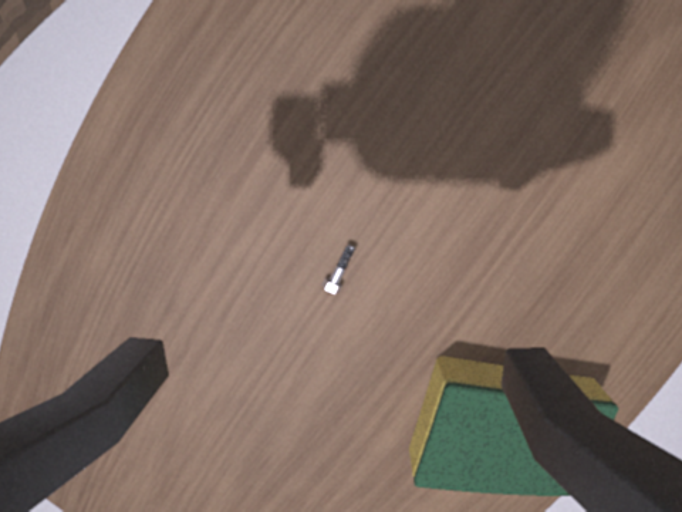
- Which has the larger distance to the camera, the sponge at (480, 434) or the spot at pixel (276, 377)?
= spot at pixel (276, 377)
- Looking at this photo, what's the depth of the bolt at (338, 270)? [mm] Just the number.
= 211
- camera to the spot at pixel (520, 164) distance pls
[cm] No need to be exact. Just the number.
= 20
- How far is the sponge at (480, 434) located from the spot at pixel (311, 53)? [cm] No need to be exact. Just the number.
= 19
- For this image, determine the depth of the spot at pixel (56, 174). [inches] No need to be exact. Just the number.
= 8
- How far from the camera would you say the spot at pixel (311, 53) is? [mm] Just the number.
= 194
